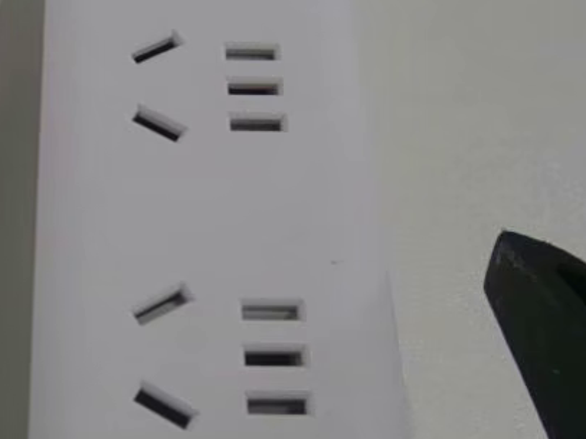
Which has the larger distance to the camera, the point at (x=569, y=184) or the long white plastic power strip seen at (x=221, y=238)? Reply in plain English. Between the point at (x=569, y=184) and the long white plastic power strip seen at (x=221, y=238), the object deeper in the scene is the point at (x=569, y=184).
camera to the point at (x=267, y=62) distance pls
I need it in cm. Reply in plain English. The z-distance from the camera to the point at (x=267, y=62) is 14.2 cm.
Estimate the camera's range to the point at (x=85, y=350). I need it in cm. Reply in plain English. Along the camera's viewing axis, the point at (x=85, y=350) is 11.5 cm out.
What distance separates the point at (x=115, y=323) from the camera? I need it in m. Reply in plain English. Relative to the camera, the point at (x=115, y=323) sits at a depth of 0.118 m.
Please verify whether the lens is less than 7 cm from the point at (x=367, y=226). No.
